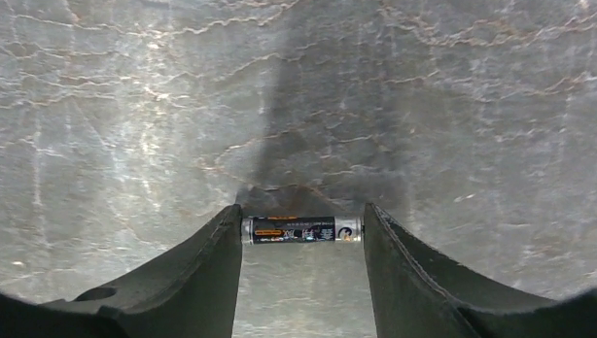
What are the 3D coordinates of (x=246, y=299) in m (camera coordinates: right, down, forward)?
(-0.020, 0.052, 0.167)

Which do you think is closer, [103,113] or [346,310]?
[103,113]

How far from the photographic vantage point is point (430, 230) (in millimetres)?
158

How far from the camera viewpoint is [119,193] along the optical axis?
0.15 meters

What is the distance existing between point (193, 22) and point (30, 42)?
2.10 inches

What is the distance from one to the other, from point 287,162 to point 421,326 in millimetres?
86

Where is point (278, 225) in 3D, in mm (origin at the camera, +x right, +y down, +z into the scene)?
(-7, 21, 154)

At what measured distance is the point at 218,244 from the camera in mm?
106

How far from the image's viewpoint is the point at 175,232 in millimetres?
158

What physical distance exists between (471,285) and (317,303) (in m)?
0.10

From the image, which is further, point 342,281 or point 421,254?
point 342,281

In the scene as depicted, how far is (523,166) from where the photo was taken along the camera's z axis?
15.0cm

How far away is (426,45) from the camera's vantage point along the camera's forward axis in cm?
13.7

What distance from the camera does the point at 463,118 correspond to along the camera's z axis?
5.69 inches

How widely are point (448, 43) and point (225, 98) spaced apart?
77mm

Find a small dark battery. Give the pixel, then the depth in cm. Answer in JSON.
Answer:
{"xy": [301, 230], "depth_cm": 15.4}

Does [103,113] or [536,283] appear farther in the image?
[536,283]

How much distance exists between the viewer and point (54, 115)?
144 mm
